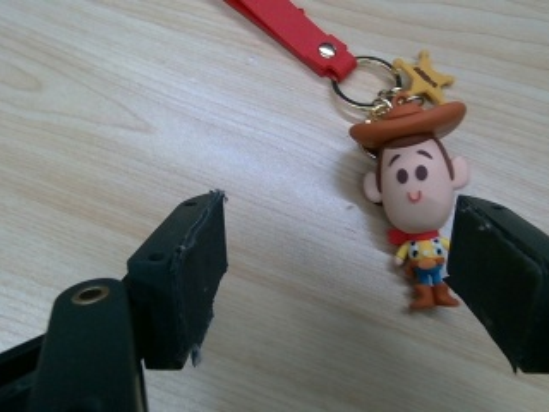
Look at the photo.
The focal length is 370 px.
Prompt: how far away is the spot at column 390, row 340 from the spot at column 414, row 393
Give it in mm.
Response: 18

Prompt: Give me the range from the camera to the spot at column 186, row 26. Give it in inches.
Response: 6.7

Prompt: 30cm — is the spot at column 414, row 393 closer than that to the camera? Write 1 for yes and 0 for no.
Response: 1

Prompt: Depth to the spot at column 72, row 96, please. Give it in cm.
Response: 15.8

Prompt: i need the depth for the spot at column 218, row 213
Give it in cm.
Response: 9.6

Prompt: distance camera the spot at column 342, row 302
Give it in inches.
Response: 5.1

